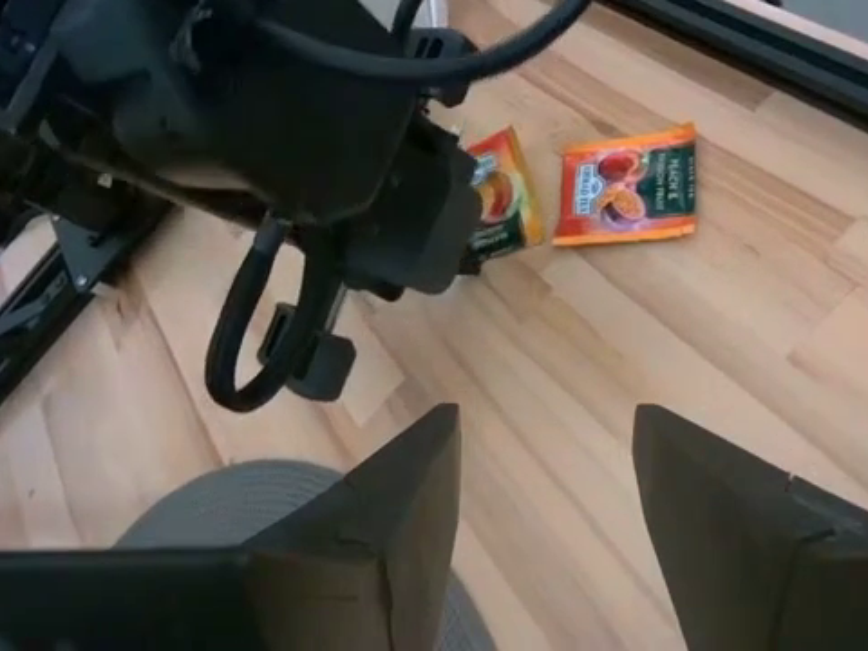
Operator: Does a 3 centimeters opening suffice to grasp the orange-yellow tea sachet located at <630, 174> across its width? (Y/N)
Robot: N
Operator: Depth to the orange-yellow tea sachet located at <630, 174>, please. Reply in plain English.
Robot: It's about 31.9 centimeters away.
